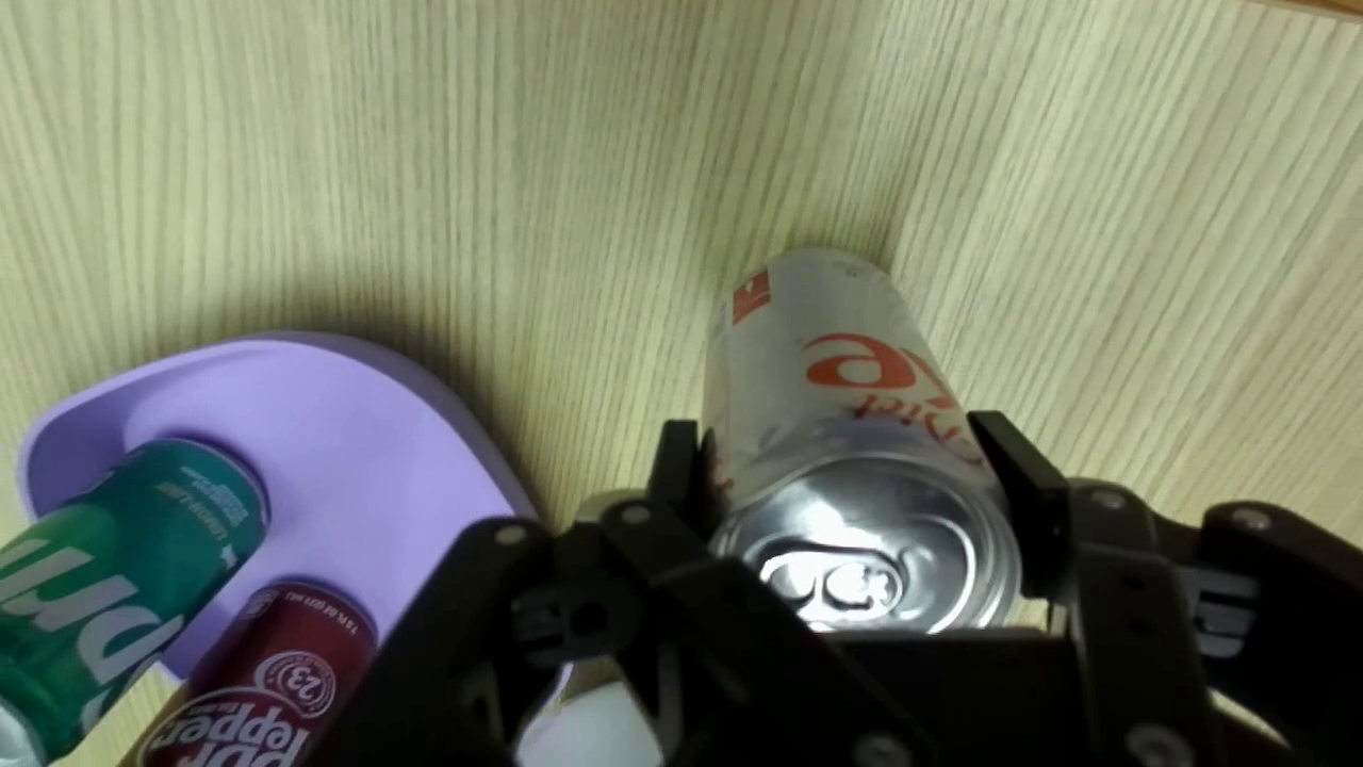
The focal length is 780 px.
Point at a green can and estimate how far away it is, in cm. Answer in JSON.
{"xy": [118, 597], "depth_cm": 23.5}
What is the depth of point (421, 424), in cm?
27.7
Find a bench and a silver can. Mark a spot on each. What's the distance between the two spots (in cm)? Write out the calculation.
Bench: pixel (511, 160), depth ≈ 22.9 cm
Silver can: pixel (852, 426), depth ≈ 13.3 cm
Difference across the image ≈ 10.8 cm
Depth difference = 22.9 - 13.3 = 9.6 cm
Straight-line distance = √(difference across the image² + depth difference²) = √(10.8² + 9.6²) = 14.4 cm
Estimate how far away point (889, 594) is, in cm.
13.5
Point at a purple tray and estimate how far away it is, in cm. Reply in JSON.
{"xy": [351, 426], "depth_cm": 28.1}
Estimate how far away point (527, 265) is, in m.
0.245
